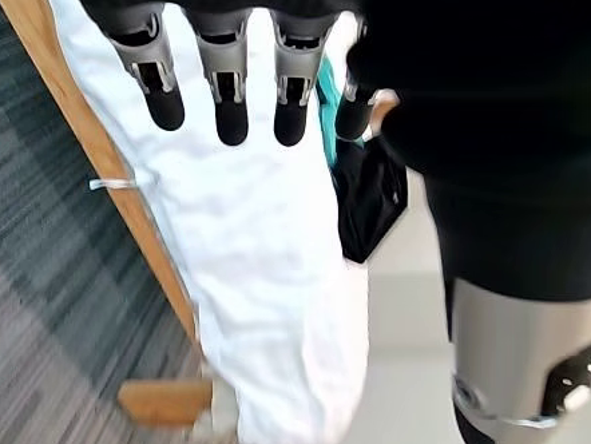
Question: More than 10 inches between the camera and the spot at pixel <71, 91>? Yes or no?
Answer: yes

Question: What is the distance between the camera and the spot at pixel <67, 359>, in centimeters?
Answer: About 84.1 centimeters.

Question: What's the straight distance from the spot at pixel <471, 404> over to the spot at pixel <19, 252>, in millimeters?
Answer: Just about 882 millimeters.

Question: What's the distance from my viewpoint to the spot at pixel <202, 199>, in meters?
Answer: Depth: 0.603 meters.

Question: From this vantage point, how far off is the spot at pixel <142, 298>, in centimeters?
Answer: It's roughly 109.6 centimeters from the lens.

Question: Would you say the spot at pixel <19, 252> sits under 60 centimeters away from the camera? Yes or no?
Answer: no

